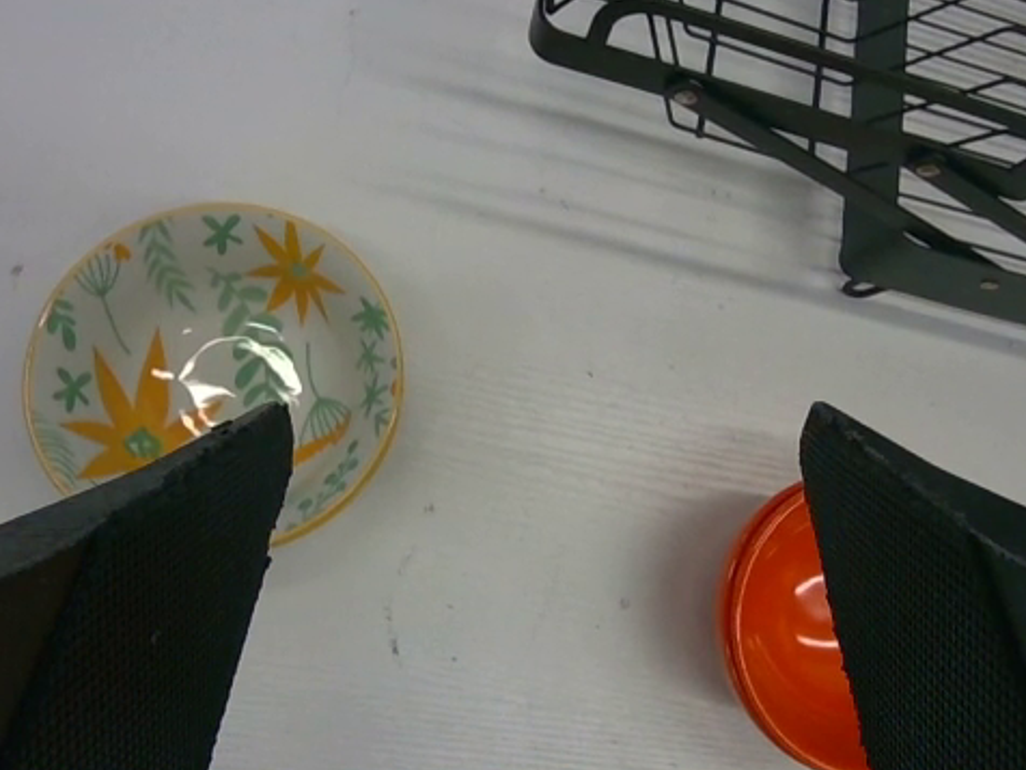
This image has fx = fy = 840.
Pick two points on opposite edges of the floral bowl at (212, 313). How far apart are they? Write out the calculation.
Actual span ≈ 12.1 cm
Edge pixels: (37, 320), (400, 406)
Span in the image = √((400 - 37)² + (406 - 320)²) = 373 px
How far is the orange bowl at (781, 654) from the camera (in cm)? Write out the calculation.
Actual span ≈ 9.0 cm
Edge pixels: (752, 523), (809, 764)
Span in the image = √((809 - 752)² + (764 - 523)²) = 248 px
Distance from the camera = focal length × actual span / span in the image = 840 × 9.0 / 248 = 30.5 cm
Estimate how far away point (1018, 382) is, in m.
0.436
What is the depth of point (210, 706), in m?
0.118
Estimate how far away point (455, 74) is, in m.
0.402
